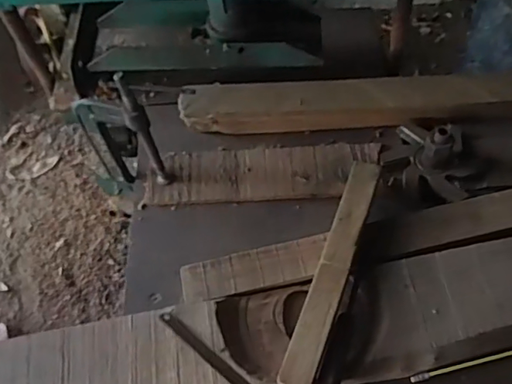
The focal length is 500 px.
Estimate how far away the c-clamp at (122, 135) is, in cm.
65.1
